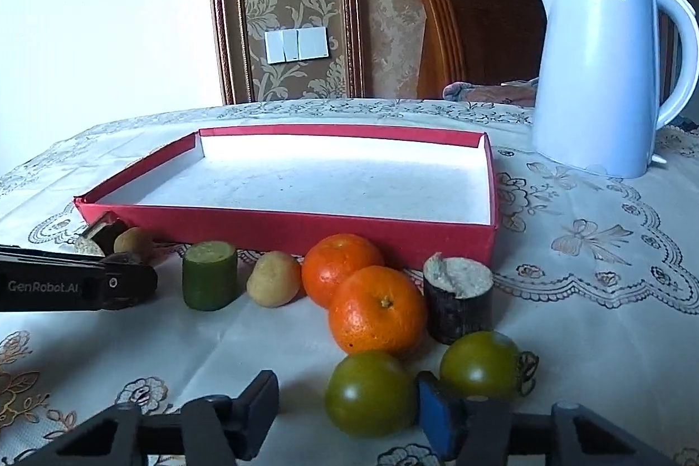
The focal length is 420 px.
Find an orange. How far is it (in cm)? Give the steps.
Position in the image: (377, 311)
Edge pixels: (329, 309), (425, 309)
Span in pixels = 425 - 329 = 96 px
True span ~ 4.2 cm
Depth = focal length * true span / span in pixels = 420 * 4.2 / 96 = 18.4 cm
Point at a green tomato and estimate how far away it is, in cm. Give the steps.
Position in the image: (371, 394)
Edge pixels: (363, 352), (375, 437)
Span in pixels = sqrt((375 - 363)**2 + (437 - 352)**2) = 86 px
True span ~ 3.1 cm
Depth = focal length * true span / span in pixels = 420 * 3.1 / 86 = 15.1 cm
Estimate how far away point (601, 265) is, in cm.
23.3
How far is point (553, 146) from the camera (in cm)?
40.3
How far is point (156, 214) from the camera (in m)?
0.271
